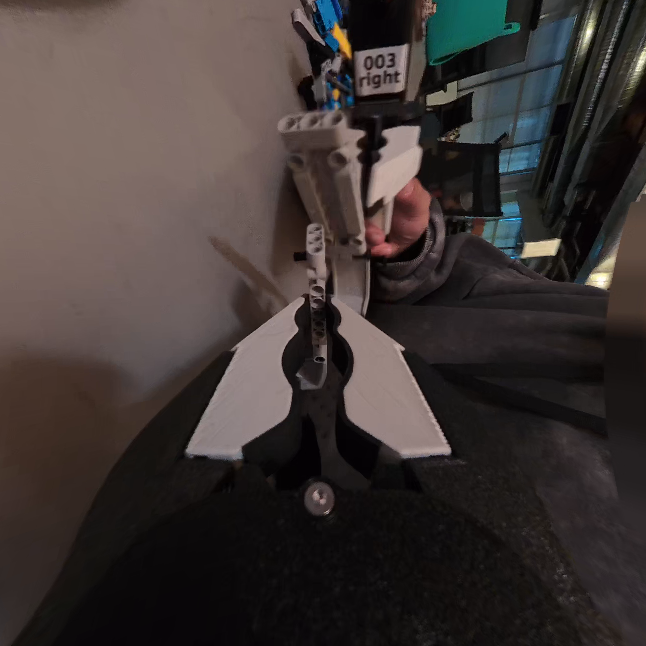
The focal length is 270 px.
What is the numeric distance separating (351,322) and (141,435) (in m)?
0.08

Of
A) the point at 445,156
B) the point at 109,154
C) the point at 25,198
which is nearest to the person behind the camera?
the point at 25,198

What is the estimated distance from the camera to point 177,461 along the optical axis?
0.06 meters

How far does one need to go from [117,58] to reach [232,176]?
69 mm

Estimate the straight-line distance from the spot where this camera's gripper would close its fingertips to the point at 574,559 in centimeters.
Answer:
30.9

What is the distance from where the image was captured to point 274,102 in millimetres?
211

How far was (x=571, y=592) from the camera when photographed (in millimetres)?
44

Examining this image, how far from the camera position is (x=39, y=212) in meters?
0.09

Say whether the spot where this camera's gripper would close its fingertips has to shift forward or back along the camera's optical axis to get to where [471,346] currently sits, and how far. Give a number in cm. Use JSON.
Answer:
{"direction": "forward", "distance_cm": 20.8}

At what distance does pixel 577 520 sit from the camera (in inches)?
9.34

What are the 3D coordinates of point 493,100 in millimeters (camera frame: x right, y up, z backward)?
(2997, 3916, -4775)

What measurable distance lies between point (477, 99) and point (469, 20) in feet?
17.26

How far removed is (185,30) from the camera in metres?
0.14

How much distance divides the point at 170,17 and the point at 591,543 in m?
0.46

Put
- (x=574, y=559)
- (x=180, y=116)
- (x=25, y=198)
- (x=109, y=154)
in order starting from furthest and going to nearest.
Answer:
(x=574, y=559), (x=180, y=116), (x=109, y=154), (x=25, y=198)

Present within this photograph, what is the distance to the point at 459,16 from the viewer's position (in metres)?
0.96

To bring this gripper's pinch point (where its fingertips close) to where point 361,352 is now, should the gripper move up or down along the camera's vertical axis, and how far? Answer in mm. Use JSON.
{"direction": "down", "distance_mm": 25}

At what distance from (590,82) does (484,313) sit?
19.639 ft

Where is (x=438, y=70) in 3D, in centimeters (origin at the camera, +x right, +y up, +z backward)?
(109.0, 237.5, -254.9)

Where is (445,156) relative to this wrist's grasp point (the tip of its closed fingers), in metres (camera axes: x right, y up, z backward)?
(0.608, 0.808, -1.187)

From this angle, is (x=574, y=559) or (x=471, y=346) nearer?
(x=574, y=559)

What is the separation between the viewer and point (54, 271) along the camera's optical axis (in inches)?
3.87

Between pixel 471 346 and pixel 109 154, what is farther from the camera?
pixel 471 346

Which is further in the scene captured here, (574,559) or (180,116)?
(574,559)

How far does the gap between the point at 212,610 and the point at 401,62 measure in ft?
0.98

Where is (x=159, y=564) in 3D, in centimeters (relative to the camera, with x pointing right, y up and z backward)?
(-2.6, -3.9, -4.3)

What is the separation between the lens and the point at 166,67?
5.21 inches
